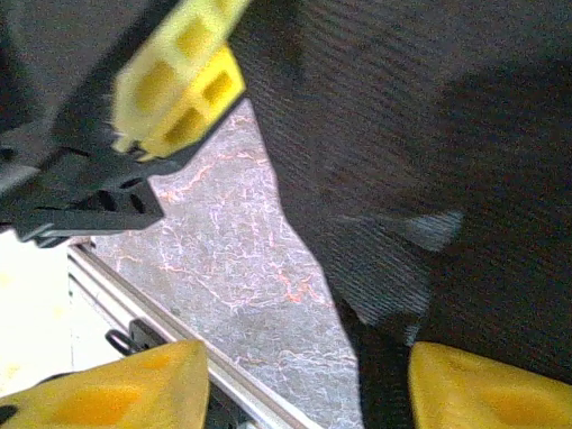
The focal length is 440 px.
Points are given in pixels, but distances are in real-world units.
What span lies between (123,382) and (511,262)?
0.069 m

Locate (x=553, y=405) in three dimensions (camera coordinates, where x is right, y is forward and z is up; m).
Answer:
(0.041, 0.066, -0.029)

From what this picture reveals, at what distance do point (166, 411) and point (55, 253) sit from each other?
664mm

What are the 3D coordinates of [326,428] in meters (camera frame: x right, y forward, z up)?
(0.029, 0.312, -0.150)

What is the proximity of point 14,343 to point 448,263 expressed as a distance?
28.56 inches

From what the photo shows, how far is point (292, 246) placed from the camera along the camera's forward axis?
309mm

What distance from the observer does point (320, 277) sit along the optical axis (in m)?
0.293

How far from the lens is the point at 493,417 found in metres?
0.062

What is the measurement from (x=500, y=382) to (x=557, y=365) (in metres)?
0.012

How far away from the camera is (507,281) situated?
0.076 m

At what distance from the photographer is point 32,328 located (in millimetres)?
662

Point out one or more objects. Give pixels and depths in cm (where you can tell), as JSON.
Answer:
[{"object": "rail", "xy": [226, 375], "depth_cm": 39.9}, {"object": "student bag", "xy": [483, 133]}]

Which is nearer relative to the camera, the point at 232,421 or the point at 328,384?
the point at 328,384

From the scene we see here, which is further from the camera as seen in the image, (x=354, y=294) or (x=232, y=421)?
(x=232, y=421)

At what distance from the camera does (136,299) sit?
1.687 feet

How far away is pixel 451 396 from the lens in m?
0.070

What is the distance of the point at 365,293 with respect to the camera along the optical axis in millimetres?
95

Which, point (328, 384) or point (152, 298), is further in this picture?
point (152, 298)
